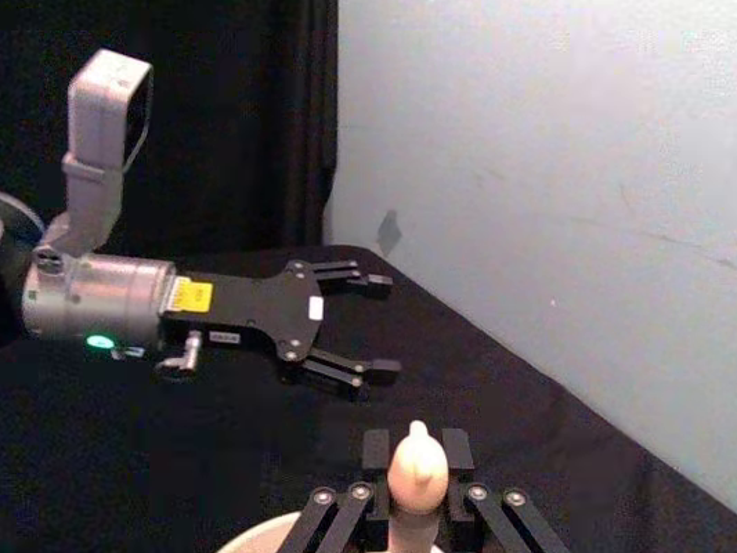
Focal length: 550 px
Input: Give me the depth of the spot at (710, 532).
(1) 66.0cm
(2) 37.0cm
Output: 2
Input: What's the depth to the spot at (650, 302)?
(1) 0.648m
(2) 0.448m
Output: 2
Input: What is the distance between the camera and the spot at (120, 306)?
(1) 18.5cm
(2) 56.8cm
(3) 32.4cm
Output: 3
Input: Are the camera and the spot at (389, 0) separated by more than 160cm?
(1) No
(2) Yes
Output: 1
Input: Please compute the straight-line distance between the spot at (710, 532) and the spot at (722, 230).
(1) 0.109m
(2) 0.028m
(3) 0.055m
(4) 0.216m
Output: 4
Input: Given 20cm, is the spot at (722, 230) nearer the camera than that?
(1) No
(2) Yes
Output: 1
